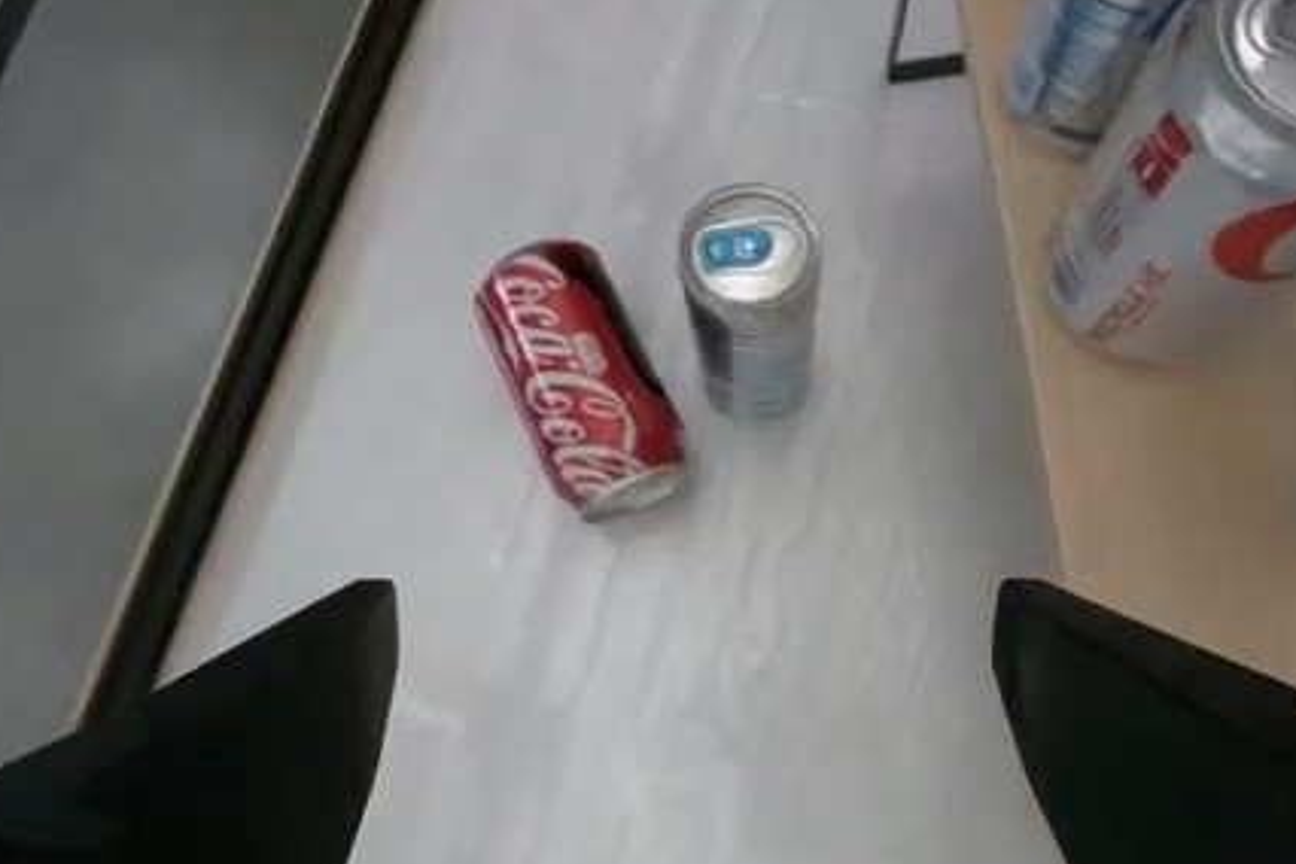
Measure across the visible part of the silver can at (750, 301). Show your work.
Real size ≈ 4.8 cm
Edge pixels: (686, 301), (816, 301)
Size in the image = 816 − 686 = 130 px
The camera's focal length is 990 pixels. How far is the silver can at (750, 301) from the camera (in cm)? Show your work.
Distance = focal length × real size / size in the image = 990 × 4.8 / 130 = 36.6 cm
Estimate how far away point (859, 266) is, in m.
0.488
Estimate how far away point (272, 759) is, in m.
0.077
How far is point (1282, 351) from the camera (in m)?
0.305
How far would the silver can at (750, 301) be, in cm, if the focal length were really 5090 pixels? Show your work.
Distance = focal length × real size / size in the image = 5090 × 4.8 / 130 = 187.9 cm
